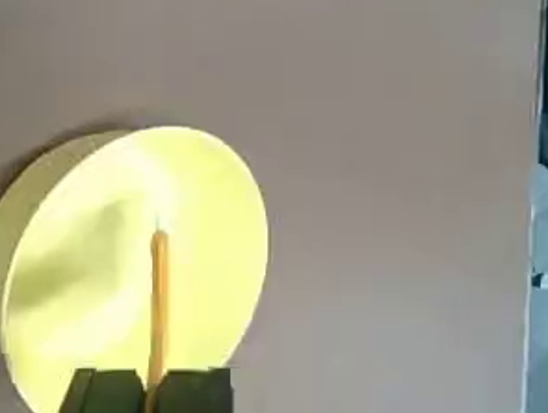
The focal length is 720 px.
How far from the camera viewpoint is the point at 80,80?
271 mm

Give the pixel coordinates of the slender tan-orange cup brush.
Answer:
(155,296)

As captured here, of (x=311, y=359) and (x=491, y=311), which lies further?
(x=491, y=311)

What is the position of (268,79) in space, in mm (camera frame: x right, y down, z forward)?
(-3, -61, 345)

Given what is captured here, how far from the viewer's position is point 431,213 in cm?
48.6

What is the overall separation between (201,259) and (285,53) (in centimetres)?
11.0

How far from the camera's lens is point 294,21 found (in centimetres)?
34.8

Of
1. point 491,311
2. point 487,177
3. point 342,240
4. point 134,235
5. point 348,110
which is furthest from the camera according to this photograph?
point 491,311

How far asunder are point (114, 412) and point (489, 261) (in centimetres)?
47.9

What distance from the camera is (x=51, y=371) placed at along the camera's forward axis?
276 mm

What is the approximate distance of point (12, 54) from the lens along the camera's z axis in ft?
0.814

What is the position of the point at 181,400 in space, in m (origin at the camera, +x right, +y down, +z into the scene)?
(-0.017, 0.036, 0.133)

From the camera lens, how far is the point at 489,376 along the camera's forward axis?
0.626 m

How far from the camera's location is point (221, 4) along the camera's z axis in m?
0.312

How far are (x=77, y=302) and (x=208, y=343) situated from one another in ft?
0.190

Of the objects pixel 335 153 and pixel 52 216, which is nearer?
pixel 52 216

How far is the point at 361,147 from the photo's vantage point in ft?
1.354

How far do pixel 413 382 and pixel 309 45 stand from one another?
10.99 inches
